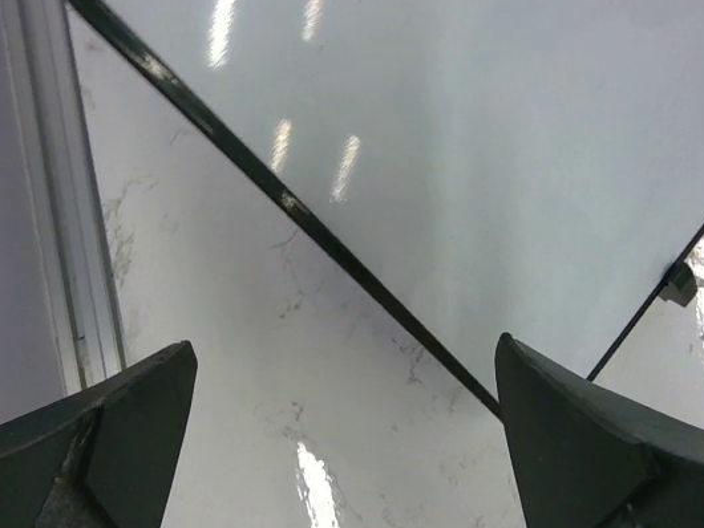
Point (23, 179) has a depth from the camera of 316 millimetres.
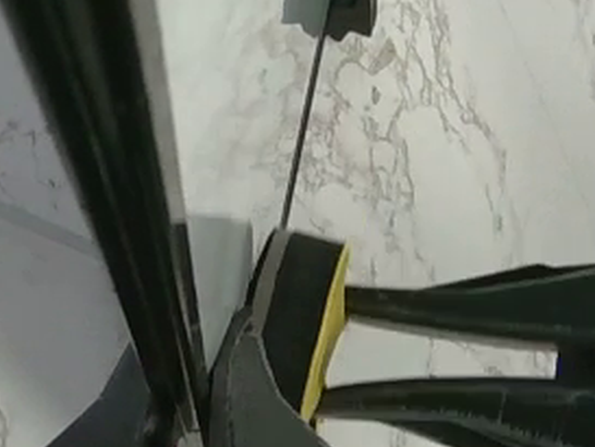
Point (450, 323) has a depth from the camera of 186 millimetres.
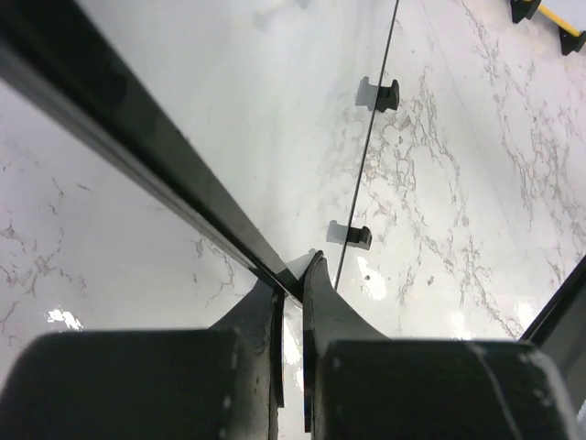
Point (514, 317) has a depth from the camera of 441 millimetres.
